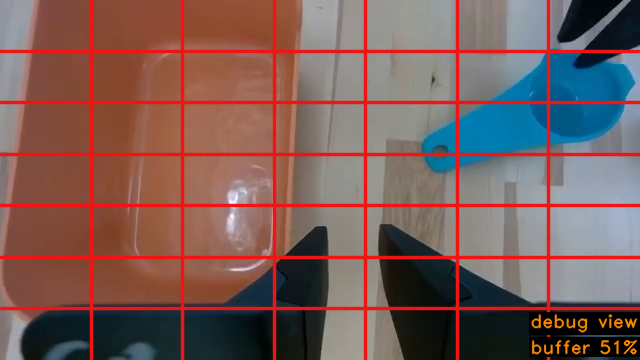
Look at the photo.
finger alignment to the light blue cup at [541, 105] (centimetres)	right by 14; up by 3
